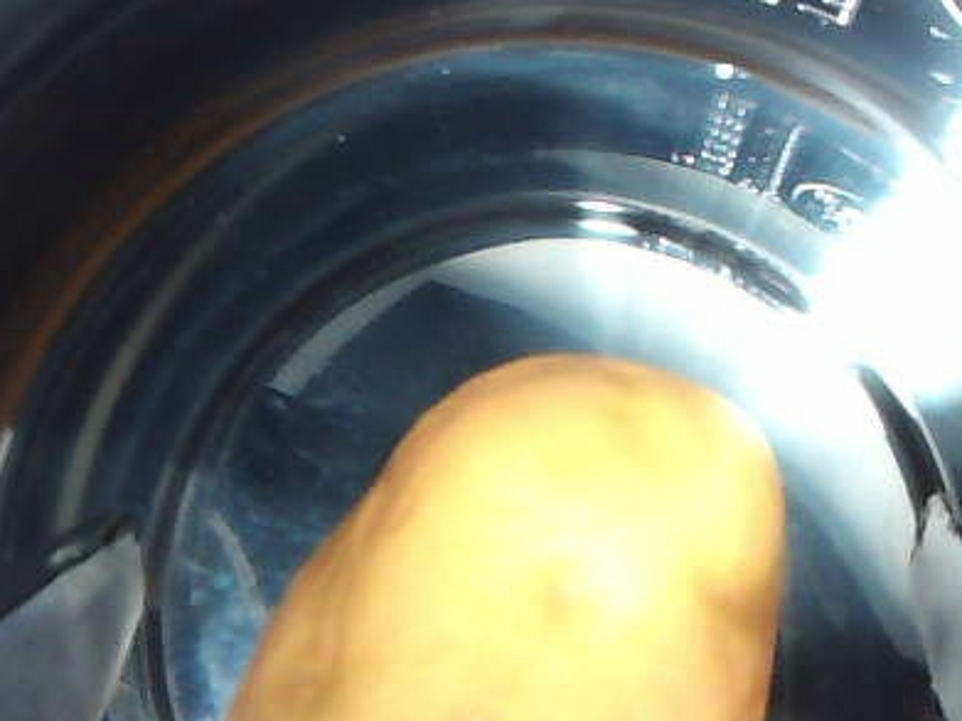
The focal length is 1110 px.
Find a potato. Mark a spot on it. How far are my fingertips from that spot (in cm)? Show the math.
Where the fingertips would meet: at (527, 540), depth ≈ 13.4 cm
Potato: at (527, 636), depth ≈ 11.3 cm
Forward = object depth - fingertip depth = 11.3 - 13.4 = -2.1 cm
Right of the fingertips ≈ 0.0 cm
Down from the fingertips ≈ 0.6 cm
Total distance = √(forward² + right² + down²) = √((-2.1)² + 0.0² + 0.6²) = 2.2 cm
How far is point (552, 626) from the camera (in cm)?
11.4
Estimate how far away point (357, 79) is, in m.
0.161
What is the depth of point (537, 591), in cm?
11.5
